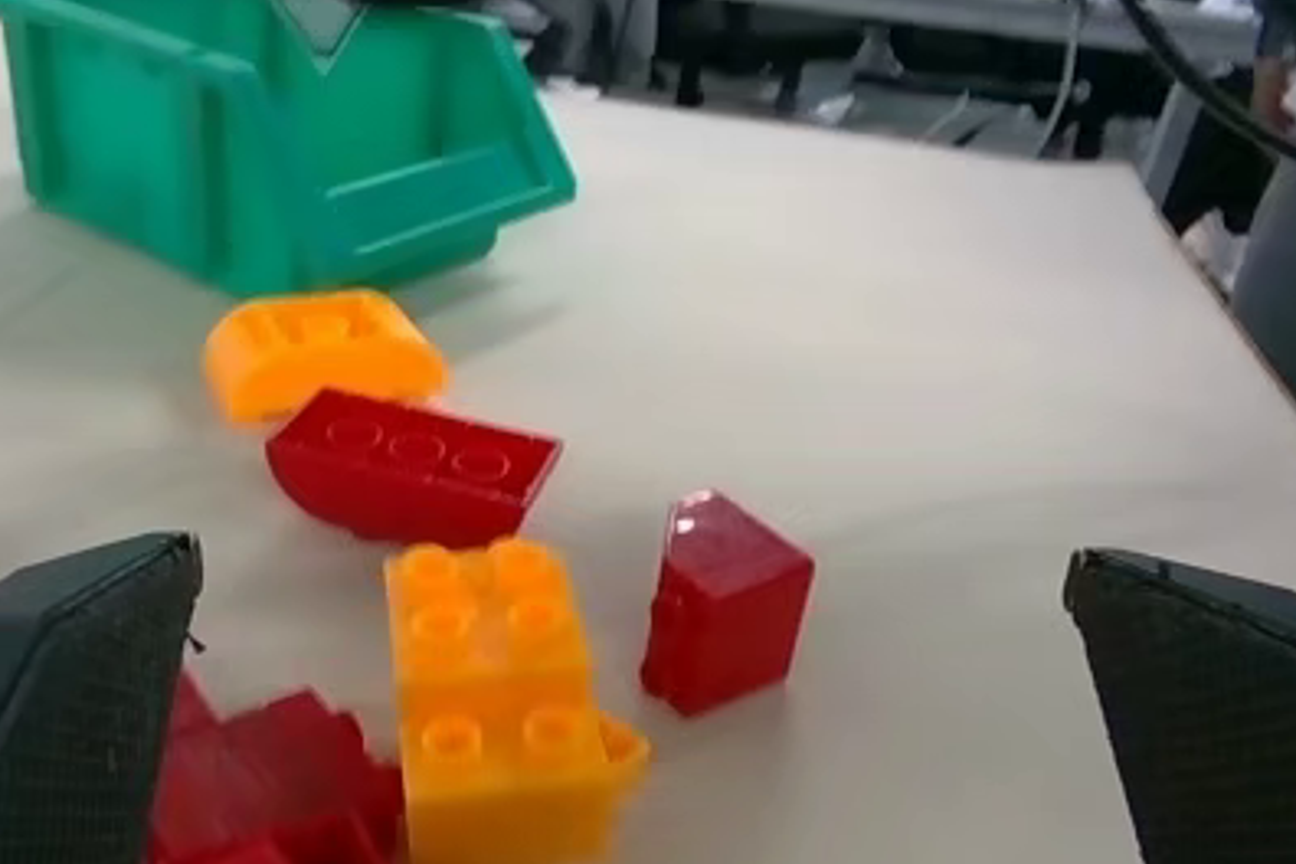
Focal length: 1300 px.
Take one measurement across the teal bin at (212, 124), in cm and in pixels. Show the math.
Actual size ≈ 17.5 cm
Opposite edges: (21, 142), (533, 96)
Apparent size = √((533 - 21)² + (142 - 96)²) = 514 px
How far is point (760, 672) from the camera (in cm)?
26.1
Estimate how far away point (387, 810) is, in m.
0.207
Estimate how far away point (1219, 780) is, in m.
0.081
